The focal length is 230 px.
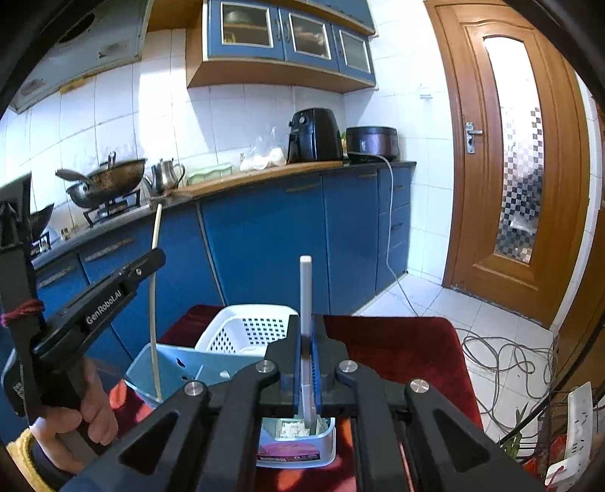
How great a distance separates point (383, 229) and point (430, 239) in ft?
1.336

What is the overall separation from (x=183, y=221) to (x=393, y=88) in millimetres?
1425

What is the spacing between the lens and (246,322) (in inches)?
13.68

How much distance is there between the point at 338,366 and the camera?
3.12 inches

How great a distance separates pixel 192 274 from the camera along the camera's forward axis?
629 millimetres

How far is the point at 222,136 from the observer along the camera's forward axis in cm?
99.8

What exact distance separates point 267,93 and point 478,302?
5.823 feet

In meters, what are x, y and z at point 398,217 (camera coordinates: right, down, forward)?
(0.561, -0.268, 1.271)

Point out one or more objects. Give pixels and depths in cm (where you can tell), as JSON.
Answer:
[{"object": "basket", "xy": [227, 326], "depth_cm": 33.4}, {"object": "stick", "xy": [305, 288]}, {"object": "bin", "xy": [170, 363], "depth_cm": 20.4}]

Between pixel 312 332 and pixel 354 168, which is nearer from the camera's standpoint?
pixel 312 332

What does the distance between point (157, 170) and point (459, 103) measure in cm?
154.0

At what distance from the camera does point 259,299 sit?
2.665 ft

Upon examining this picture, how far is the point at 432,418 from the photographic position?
0.161ft

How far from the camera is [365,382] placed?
70 millimetres

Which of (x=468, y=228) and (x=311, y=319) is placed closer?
(x=311, y=319)

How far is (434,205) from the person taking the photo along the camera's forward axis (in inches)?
48.47

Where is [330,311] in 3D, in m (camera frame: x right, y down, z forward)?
(0.131, 0.238, 1.105)

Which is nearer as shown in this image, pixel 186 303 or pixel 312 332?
pixel 312 332
